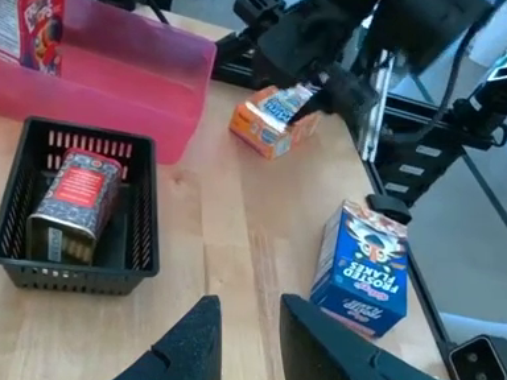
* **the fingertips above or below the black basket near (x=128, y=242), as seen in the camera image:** Below
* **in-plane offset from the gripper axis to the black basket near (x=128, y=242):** Left by 3 inches, then down by 3 inches
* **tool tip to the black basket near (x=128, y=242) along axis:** 10 inches
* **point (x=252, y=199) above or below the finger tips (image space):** Above
